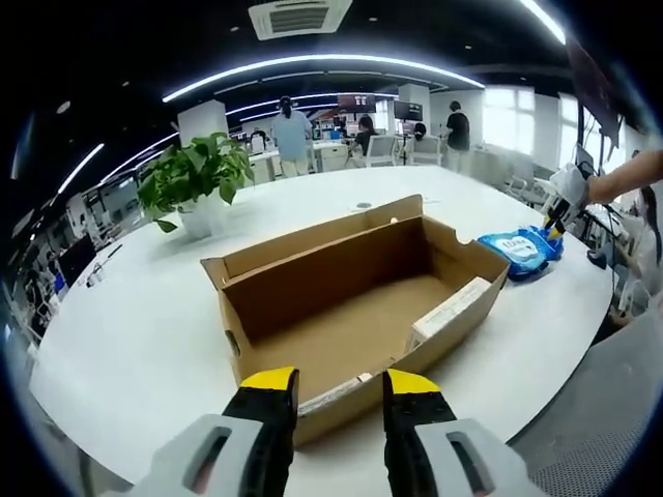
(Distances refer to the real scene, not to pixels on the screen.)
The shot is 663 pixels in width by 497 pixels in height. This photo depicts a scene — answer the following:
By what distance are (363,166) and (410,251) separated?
8.307 feet

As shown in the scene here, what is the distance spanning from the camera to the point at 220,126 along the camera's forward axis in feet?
12.794

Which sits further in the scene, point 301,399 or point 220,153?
point 220,153

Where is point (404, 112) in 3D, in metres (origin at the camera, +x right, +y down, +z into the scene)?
(0.974, -2.427, 2.630)

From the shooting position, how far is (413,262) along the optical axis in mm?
336

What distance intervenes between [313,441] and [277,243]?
1.026 ft

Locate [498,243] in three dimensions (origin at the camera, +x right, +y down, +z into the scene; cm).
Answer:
(30.0, -4.8, 33.6)

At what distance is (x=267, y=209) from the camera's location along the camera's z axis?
653 mm

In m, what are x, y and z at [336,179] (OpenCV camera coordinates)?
(-0.023, -0.389, 0.891)

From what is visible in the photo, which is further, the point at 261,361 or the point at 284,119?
the point at 284,119

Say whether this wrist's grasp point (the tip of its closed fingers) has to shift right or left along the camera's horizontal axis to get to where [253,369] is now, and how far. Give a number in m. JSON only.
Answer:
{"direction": "left", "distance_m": 0.078}

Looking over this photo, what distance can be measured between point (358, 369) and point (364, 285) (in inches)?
5.01

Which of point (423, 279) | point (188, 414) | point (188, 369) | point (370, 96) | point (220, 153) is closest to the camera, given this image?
point (188, 414)

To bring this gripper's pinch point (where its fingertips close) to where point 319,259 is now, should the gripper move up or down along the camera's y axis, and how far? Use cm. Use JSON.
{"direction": "up", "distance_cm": 6.2}

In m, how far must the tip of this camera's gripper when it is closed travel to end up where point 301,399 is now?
0.110

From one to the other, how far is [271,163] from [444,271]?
3.185m

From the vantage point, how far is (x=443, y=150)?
2710 mm

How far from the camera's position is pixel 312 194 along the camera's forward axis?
2.410 feet

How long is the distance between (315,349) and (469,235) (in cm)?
41.1

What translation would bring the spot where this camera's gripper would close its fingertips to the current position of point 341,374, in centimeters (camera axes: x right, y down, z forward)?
(0.2, 6.1, 8.8)

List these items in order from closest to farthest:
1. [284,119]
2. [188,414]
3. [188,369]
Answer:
1. [188,414]
2. [188,369]
3. [284,119]

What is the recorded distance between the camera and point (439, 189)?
71.2 cm

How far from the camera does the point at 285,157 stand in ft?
8.058

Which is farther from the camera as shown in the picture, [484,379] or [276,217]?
[276,217]

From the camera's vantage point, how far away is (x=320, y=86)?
4107 mm

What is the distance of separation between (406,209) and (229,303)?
30.0 cm

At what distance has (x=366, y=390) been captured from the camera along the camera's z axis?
0.133 metres
